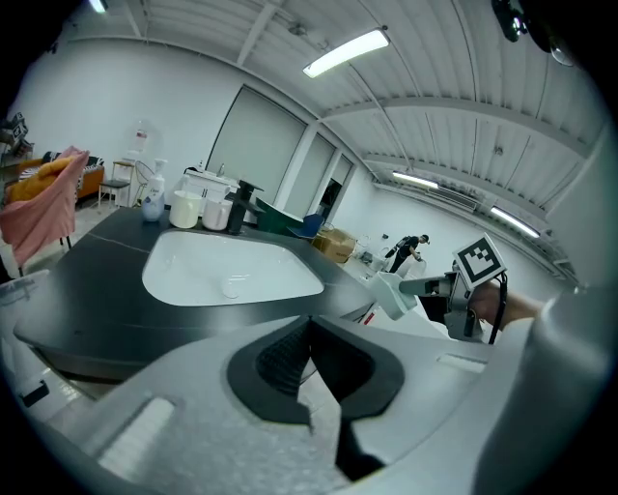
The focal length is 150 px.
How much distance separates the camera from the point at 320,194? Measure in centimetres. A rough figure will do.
373 cm.
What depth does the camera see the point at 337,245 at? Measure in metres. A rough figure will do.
2.96 m.
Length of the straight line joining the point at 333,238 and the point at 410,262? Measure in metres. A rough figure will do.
2.51 m.
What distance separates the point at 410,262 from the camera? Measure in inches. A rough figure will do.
142 in.
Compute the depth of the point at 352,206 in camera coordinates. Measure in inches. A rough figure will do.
177 in.
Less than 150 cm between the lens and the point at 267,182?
No.
